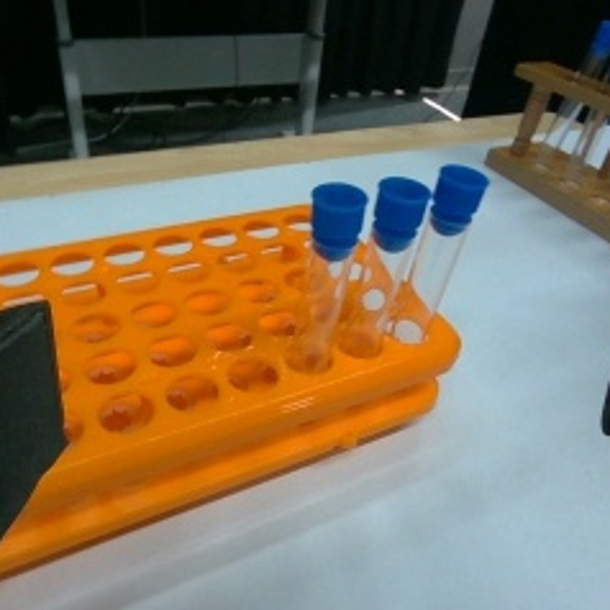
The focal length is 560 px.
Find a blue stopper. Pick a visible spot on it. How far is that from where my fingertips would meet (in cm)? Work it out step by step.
Where the fingertips would meet: at (330, 335), depth ≈ 11.2 cm
Blue stopper: at (401, 193), depth ≈ 16.7 cm
Forward = object depth - fingertip depth = 16.7 - 11.2 = 5.5 cm
Right of the fingertips ≈ 2.7 cm
Down from the fingertips ≈ -4.0 cm
Straight-line distance = √(forward² + right² + down²) = √(5.5² + 2.7² + (-4.0)²) = 7.3 cm
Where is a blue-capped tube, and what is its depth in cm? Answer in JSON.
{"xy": [337, 196], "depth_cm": 16.5}
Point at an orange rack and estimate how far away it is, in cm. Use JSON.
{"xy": [193, 419], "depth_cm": 17.7}
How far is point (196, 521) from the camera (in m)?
0.201
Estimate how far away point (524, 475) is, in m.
0.231
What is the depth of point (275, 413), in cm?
18.8
